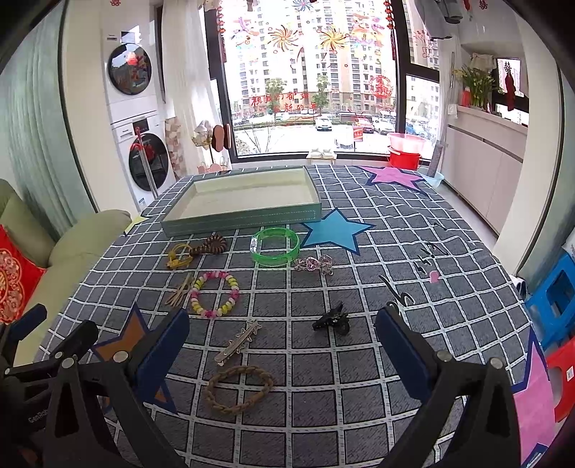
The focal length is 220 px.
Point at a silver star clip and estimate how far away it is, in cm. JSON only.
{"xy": [238, 342], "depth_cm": 20.0}
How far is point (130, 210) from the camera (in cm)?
105.1
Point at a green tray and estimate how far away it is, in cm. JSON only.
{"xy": [244, 216], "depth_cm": 35.8}
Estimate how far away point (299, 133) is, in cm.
199.5
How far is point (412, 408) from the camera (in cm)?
12.8
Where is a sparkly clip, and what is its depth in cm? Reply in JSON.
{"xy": [313, 264], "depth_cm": 28.1}
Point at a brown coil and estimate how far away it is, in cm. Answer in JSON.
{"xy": [212, 243], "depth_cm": 33.5}
